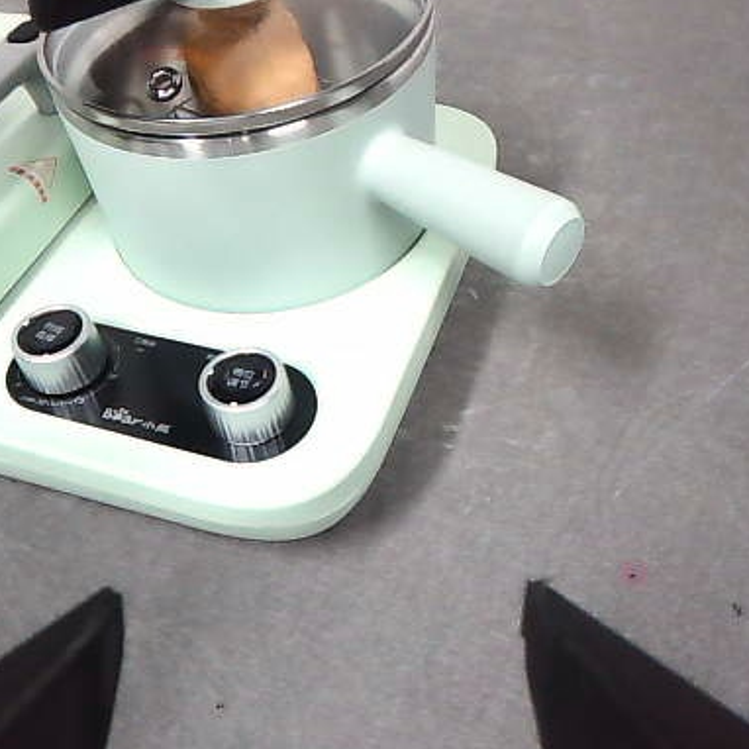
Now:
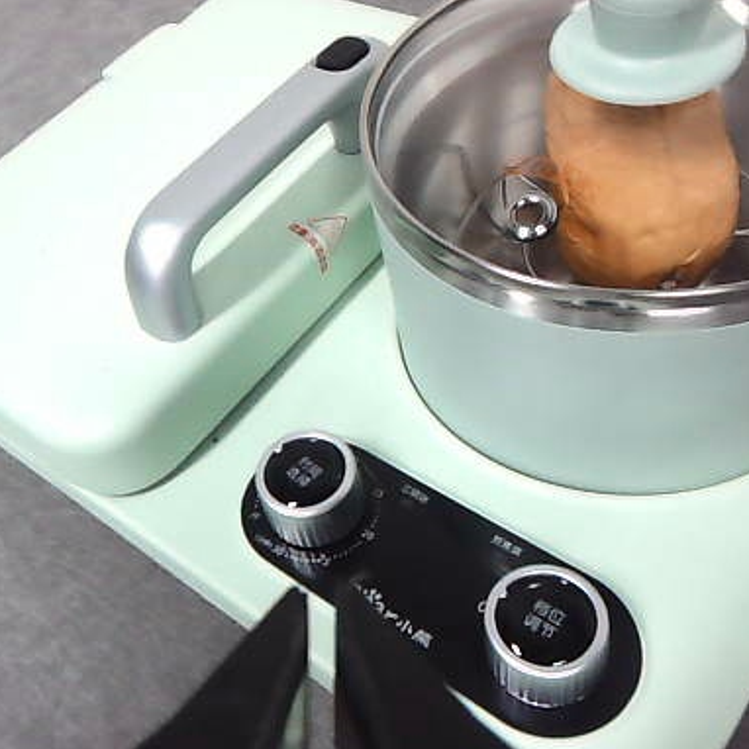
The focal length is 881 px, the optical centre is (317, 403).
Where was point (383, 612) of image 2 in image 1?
[131, 421]
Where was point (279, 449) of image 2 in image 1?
[26, 323]
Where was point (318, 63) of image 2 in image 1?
[8, 40]
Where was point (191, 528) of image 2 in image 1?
out of view
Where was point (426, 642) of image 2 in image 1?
[166, 430]
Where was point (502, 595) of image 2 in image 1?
[210, 372]
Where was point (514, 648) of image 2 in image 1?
[223, 400]
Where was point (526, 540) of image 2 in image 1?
[230, 350]
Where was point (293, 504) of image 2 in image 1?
[43, 355]
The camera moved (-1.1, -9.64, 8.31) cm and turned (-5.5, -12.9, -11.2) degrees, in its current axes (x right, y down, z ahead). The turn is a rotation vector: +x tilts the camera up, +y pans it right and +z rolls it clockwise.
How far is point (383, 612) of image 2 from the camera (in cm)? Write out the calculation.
In image 1: (131, 421)
Lens distortion: small
With the camera's turn undone = (131, 421) rotated by (5.5, 12.9, 11.2) degrees = (339, 320)
Disparity in y = 320 - 612 = -292 px
Pixels from centre = 320 - 403 = -83 px
Depth = (focal length * move down - pixels from centre * move ahead) / disparity = (881 * (-9.64) - (-83) * 8.31) / (-292) = (-8492.84 - (-689.73)) / (-292) = -7803.11 / (-292) = 26.7 cm
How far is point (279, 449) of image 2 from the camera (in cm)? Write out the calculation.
In image 1: (26, 323)
Lens distortion: small
With the camera's turn undone = (26, 323) rotated by (5.5, 12.9, 11.2) degrees = (258, 208)
Disparity in y = 208 - 449 = -241 px
Pixels from centre = 208 - 403 = -195 px
Depth = (focal length * move down - pixels from centre * move ahead) / disparity = (881 * (-9.64) - (-195) * 8.31) / (-241) = (-8492.84 - (-1620.45)) / (-241) = -6872.39 / (-241) = 28.5 cm
